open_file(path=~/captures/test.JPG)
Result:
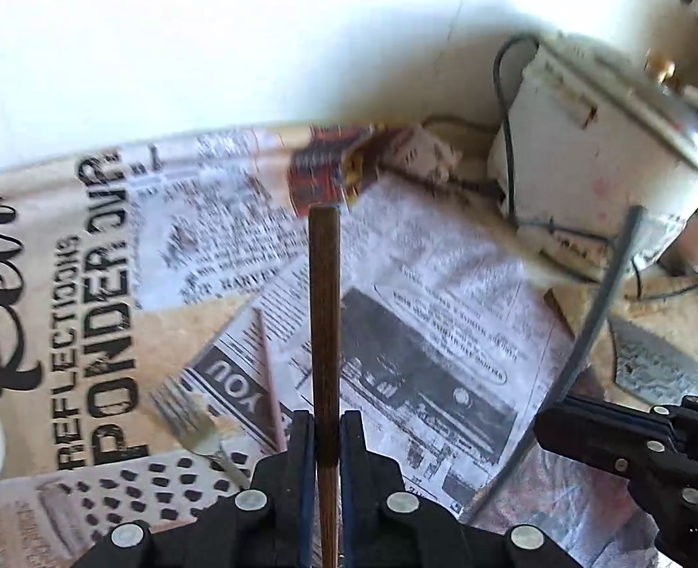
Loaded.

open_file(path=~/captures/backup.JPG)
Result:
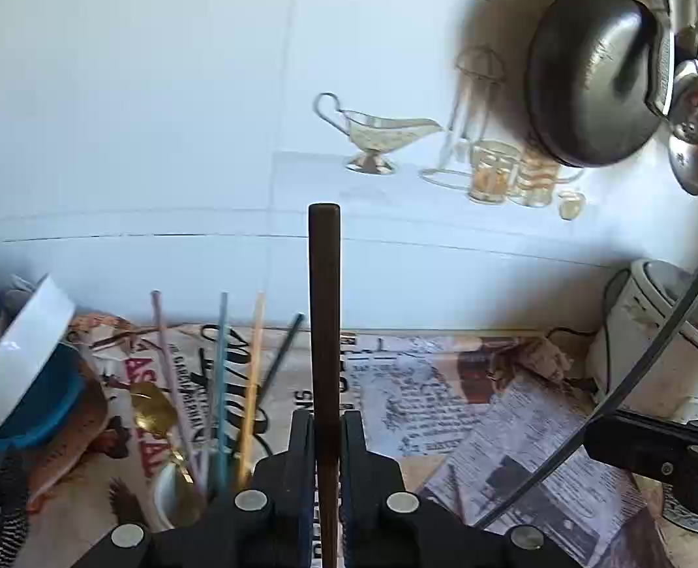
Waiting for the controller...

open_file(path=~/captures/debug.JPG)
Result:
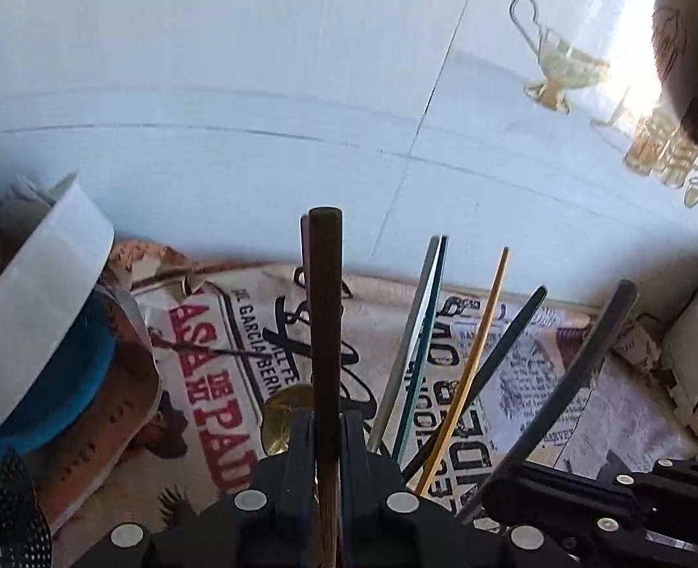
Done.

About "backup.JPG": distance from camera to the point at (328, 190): 0.410 m.
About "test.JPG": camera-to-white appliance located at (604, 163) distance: 0.298 m.
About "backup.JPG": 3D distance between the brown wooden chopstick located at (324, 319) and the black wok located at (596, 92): 0.393 m.
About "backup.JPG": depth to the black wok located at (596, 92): 0.313 m.
